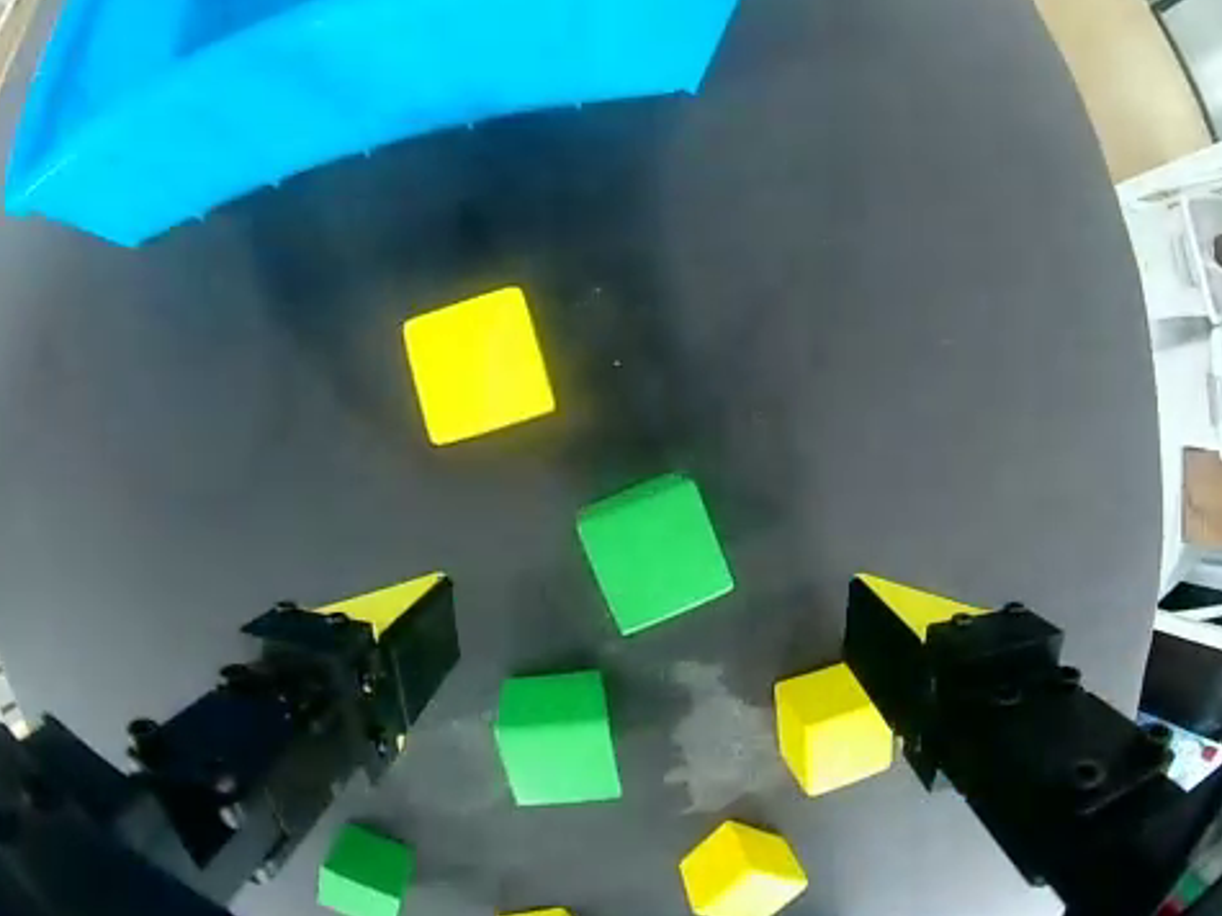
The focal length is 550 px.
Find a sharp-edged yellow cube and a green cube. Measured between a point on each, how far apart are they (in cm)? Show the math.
Sharp-edged yellow cube: at (834, 732), depth ≈ 12.7 cm
Green cube: at (649, 539), depth ≈ 12.2 cm
Gap in the image plane ≈ 8.0 cm
Depth gap = 12.7 − 12.2 = 0.5 cm
Distance = √(gap in the image plane² + depth gap²) = √(8.0² + 0.5²) = 8.0 cm
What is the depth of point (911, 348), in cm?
16.4
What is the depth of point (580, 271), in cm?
15.0
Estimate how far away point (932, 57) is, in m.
0.172
